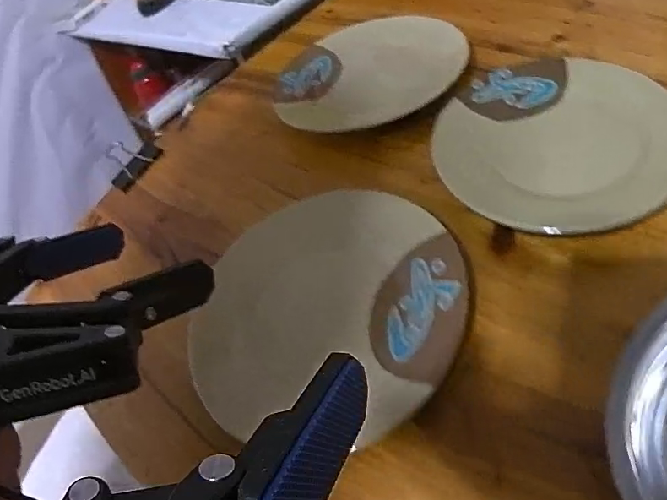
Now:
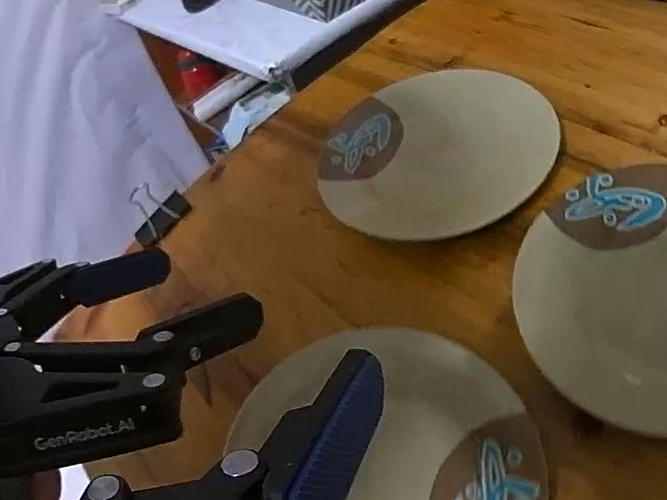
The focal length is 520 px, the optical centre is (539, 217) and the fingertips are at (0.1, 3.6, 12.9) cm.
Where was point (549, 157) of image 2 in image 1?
[460, 65]
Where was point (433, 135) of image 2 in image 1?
[366, 63]
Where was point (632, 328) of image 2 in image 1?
[536, 169]
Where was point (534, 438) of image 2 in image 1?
[454, 249]
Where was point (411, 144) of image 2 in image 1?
[348, 72]
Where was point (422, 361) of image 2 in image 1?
[358, 214]
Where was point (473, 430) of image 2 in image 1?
[403, 257]
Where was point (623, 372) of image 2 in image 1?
[527, 198]
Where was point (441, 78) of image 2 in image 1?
[371, 25]
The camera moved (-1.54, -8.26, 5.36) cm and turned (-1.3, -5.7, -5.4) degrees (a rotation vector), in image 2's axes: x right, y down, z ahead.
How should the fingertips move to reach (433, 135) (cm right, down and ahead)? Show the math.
Same point in image 1: (366, 63)
Lens distortion: too large to triangulate
Estimated depth ≈ 32.7 cm
Right of the camera ≈ -6.8 cm
Down from the camera ≈ -5.3 cm
Offset = (right, down, depth) − fingertips = (-6.8, -5.3, 32.7) − (0.1, 3.6, 12.9) = (-6.9, -8.9, 19.8) cm
If I closed now, would that point be between the fingertips? no
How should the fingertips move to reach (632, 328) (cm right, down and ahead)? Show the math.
Same point in image 1: (536, 169)
Lens distortion: small
With the camera's turn undone = (536, 169) rotated by (1.3, 5.7, 5.4) degrees = (593, 159)
Shift in y = 159 − 328 = -169 px
Pixels from centre = 159 − 217 = -58 px
Depth = (focal length × move down − pixels from centre × move ahead) ÷ shift = (520 × (-8.26) − (-58) × 5.36) ÷ (-169) = (-4295.2 − (-310.88)) ÷ (-169) = -3984.32 ÷ (-169) = 23.6 cm
Right of the camera ≈ 4.4 cm
Down from the camera ≈ 5.1 cm
Offset = (right, down, depth) − fingertips = (4.4, 5.1, 23.6) − (0.1, 3.6, 12.9) = (4.3, 1.5, 10.7) cm
If I closed now, would that point be between the fingertips? no
